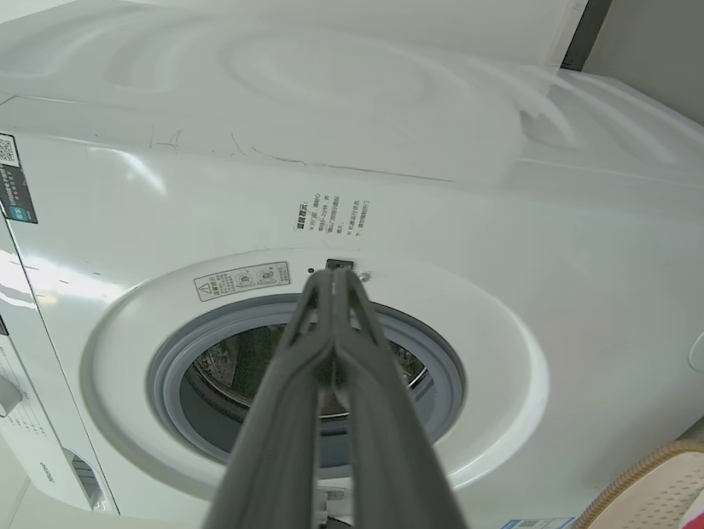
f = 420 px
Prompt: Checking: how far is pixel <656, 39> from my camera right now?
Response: Roughly 65.5 centimeters.

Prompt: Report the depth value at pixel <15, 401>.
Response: Depth: 41.4 centimeters.

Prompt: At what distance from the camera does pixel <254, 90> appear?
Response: Somewhere near 36.4 centimeters.

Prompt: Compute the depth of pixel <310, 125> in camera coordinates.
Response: Roughly 31.7 centimeters.

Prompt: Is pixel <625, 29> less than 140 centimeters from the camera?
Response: yes

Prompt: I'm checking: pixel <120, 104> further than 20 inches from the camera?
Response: no

